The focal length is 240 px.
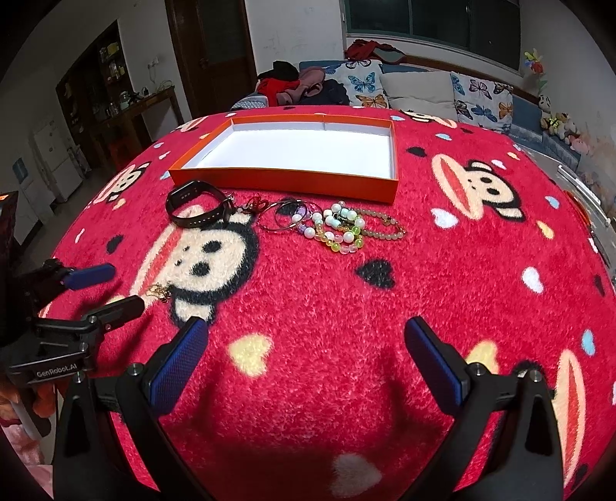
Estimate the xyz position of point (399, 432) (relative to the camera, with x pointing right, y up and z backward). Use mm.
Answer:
(54, -107, -102)

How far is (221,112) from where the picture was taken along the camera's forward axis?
217.1cm

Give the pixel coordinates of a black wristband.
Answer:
(198, 208)

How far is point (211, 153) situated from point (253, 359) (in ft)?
1.138

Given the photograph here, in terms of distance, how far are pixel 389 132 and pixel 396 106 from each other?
1.432 m

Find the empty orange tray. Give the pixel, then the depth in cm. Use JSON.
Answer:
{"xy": [285, 183], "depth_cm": 25.2}

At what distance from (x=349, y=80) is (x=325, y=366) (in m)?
1.830

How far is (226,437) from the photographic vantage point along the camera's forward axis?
0.107 m

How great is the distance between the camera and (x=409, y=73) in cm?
124.9

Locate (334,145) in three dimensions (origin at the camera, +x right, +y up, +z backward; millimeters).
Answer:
(38, 160, -328)

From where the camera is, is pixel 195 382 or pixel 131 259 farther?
pixel 131 259

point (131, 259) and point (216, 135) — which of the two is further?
point (216, 135)

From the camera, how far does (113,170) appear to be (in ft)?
6.390

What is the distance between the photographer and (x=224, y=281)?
0.187 meters

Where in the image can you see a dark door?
(212, 50)

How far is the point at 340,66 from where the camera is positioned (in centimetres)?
135.8

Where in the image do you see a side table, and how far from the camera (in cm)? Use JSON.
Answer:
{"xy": [131, 116], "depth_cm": 144.3}

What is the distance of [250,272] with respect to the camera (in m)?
0.190

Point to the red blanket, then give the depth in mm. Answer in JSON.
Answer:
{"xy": [385, 328], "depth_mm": 149}

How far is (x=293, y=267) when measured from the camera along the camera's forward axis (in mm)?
190

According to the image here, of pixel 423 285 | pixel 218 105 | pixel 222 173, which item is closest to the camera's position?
pixel 423 285

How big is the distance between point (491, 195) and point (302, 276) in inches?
10.59
